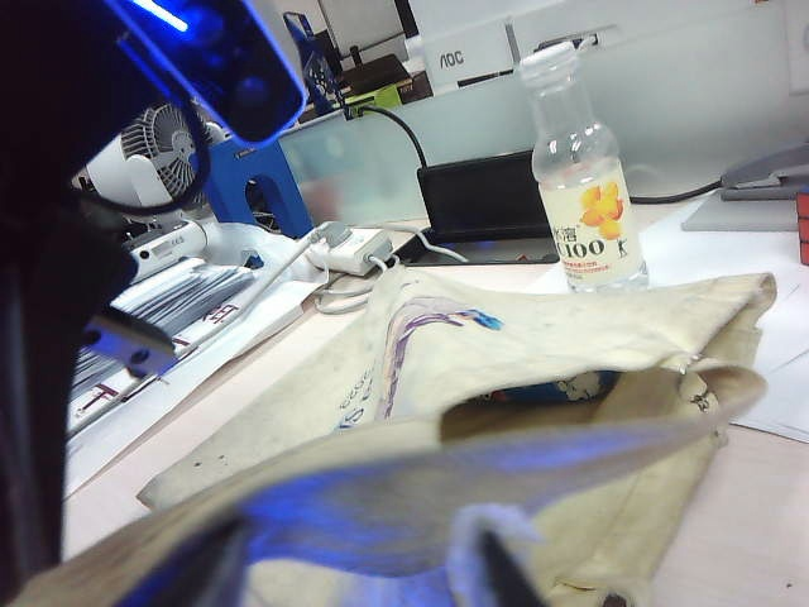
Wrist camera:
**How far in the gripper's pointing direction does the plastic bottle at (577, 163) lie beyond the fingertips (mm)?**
363 mm

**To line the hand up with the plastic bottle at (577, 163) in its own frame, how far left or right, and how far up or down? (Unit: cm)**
Right by 13 cm, down by 6 cm

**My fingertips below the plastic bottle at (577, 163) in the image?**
Yes

